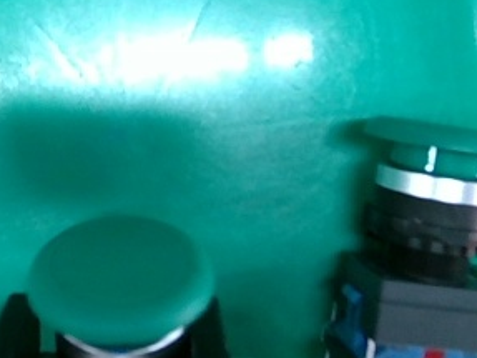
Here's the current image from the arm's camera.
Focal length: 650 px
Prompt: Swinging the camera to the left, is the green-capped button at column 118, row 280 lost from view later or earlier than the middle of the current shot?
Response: Later

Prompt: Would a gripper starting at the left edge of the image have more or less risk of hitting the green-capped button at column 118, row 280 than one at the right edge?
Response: More

